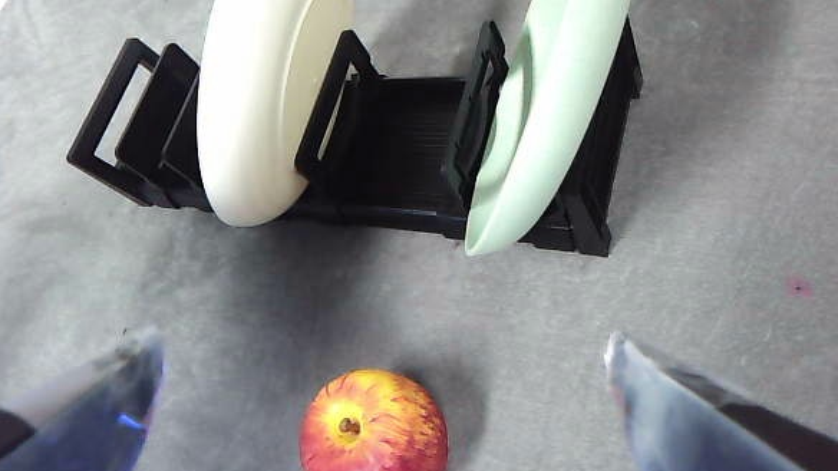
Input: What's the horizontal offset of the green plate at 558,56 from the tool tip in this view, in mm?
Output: Something like 60 millimeters to the right.
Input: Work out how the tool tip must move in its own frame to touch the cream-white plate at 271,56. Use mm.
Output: I'd say 58 millimeters to the left, 34 millimeters up and 216 millimeters forward.
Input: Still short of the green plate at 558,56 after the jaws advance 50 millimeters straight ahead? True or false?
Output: true
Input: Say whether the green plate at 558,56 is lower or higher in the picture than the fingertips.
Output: The green plate at 558,56 is higher in the picture.
